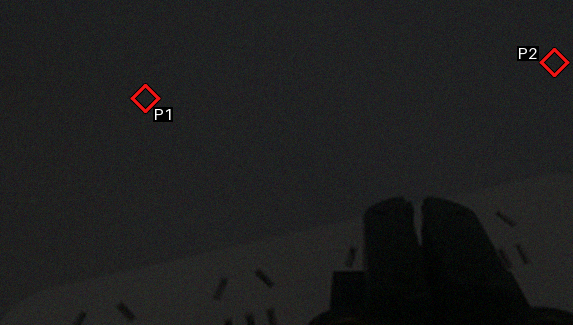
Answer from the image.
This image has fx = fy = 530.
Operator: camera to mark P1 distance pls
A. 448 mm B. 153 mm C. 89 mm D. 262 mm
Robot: D. 262 mm
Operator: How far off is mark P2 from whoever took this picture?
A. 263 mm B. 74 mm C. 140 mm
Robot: A. 263 mm
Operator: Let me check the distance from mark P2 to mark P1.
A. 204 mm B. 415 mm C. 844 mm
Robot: A. 204 mm
